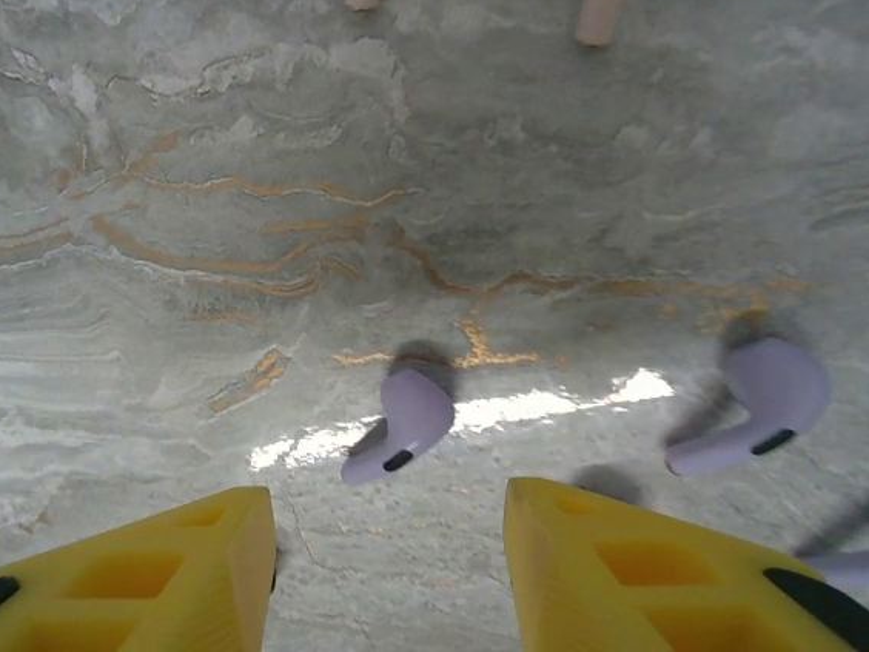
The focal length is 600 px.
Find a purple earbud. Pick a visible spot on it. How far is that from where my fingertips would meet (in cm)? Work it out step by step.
Where the fingertips would meet: pixel (389, 510), depth ≈ 9.3 cm
Purple earbud: pixel (775, 378), depth ≈ 10.7 cm
Forward = object depth - fingertip depth = 10.7 - 9.3 = 1.4 cm
Right of the fingertips ≈ 6.9 cm
Down from the fingertips ≈ -1.8 cm
Straight-line distance = √(forward² + right² + down²) = √(1.4² + 6.9² + (-1.8)²) = 7.3 cm
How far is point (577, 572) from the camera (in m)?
0.063
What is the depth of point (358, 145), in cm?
11.7
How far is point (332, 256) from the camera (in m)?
0.125
